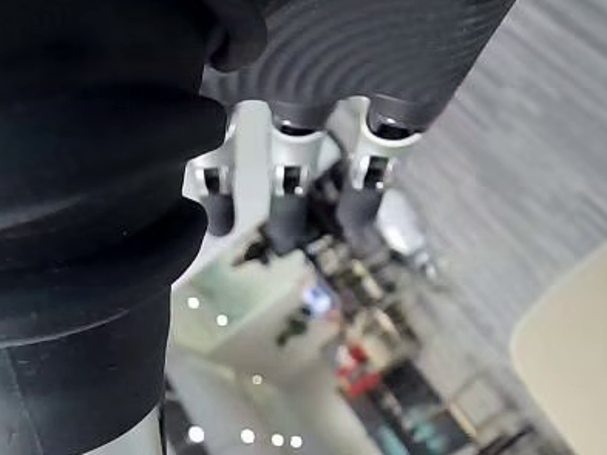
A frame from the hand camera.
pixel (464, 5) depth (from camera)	0.072 m
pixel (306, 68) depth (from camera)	0.078 m
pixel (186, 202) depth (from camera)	0.059 m
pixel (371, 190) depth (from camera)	0.159 m
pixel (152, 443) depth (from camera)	0.062 m
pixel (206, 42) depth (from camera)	0.049 m
